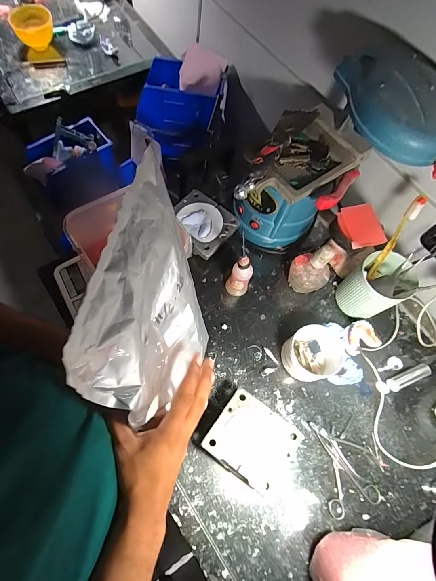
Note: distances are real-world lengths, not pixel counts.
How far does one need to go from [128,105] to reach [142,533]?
1.061 metres

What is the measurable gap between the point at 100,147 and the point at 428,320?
88.5 cm

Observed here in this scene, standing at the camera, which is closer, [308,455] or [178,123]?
[308,455]

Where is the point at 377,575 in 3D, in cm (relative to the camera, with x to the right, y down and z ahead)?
(19.4, 35.2, 36.7)

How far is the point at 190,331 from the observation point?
0.370 meters

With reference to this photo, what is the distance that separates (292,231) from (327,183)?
10.6 centimetres

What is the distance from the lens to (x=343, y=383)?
0.586 metres

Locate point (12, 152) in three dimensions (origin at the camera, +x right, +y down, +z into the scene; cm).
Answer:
(-109.5, -72.1, 158.8)

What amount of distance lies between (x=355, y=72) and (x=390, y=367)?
0.493 meters

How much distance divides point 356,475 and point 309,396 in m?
0.144

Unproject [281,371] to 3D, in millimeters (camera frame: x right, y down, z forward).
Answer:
(115, 157, 580)

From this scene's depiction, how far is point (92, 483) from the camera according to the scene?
0.805ft

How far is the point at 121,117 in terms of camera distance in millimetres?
972

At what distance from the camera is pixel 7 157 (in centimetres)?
159.9

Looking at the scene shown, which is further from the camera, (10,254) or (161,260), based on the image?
(10,254)

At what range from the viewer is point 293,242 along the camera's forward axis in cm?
68.9

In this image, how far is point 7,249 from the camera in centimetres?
157.2

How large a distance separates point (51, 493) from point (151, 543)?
150mm

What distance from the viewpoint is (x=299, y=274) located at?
2.030ft

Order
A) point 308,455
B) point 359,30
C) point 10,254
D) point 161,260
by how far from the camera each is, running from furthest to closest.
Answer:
point 10,254 → point 359,30 → point 308,455 → point 161,260

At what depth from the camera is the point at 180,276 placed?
1.090 ft

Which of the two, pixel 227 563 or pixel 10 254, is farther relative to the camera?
pixel 10 254

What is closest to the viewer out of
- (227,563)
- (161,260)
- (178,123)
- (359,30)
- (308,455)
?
(161,260)
